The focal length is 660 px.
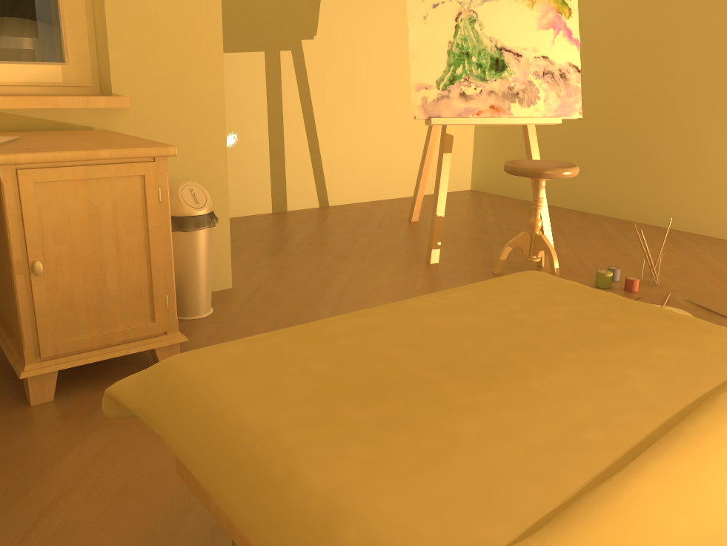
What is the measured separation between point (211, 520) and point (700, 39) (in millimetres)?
4083

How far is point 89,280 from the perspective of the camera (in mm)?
1905

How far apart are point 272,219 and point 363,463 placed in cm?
364

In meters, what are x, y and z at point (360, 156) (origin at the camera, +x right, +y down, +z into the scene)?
(-0.02, -0.89, 4.98)

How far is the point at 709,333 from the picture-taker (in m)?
1.38

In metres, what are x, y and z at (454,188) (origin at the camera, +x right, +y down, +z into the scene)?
(0.79, -0.73, 5.68)

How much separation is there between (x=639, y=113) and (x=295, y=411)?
4.16 meters

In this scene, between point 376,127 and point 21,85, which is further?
point 376,127

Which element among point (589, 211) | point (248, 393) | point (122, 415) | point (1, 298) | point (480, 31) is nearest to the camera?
point (248, 393)

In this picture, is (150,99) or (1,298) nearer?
(1,298)

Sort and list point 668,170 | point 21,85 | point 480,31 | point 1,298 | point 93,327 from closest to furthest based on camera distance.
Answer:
point 93,327, point 1,298, point 21,85, point 480,31, point 668,170

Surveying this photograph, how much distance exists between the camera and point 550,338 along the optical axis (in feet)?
4.37

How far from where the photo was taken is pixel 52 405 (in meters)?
1.90

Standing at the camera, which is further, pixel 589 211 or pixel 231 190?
pixel 589 211

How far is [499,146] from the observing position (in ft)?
17.9

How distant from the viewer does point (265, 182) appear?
454 centimetres

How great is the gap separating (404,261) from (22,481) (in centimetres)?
224

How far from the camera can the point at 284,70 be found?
14.5ft

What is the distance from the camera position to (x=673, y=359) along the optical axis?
124 cm

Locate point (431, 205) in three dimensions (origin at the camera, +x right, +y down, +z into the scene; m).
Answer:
(0.52, -0.52, 5.04)

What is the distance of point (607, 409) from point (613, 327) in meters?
0.39

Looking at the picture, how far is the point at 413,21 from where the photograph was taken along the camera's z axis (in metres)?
3.23

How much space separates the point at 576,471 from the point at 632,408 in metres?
0.24
